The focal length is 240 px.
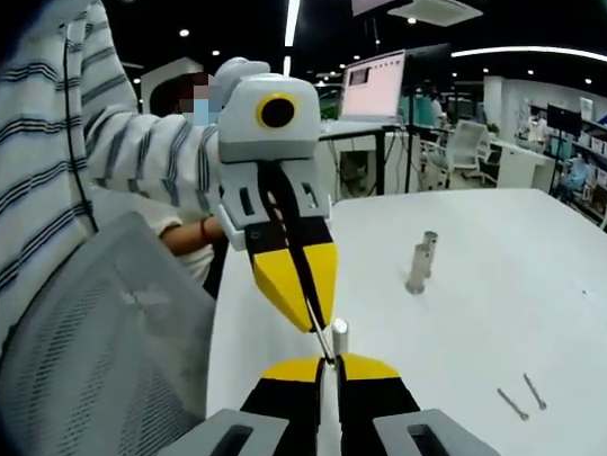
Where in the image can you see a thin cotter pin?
(323, 341)

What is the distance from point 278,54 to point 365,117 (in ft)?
17.225

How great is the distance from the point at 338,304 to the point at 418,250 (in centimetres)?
11.6

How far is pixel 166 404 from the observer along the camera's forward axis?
0.149 m

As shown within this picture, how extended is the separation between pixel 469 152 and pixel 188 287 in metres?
2.559

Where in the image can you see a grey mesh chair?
[99,347]

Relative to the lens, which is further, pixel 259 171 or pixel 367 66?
pixel 367 66

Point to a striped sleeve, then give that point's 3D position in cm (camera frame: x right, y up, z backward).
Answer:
(144, 143), at (-19.1, 10.5, -22.8)

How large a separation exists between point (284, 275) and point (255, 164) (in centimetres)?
9.1

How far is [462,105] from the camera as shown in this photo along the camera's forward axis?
14.791ft

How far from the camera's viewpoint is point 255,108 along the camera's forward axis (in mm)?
138

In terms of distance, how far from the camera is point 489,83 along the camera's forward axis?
12.127 ft

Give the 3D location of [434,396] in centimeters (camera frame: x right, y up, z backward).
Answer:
(11.5, -15.0, -15.0)

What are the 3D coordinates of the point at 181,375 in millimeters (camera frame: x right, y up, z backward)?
(-133, -150, -192)

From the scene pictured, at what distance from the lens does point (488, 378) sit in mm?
145

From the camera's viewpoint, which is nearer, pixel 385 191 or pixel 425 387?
pixel 425 387

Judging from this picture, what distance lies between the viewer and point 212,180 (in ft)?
0.744

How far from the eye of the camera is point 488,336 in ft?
0.623

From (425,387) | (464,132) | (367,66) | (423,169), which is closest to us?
(425,387)

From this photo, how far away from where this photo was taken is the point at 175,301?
0.246 meters
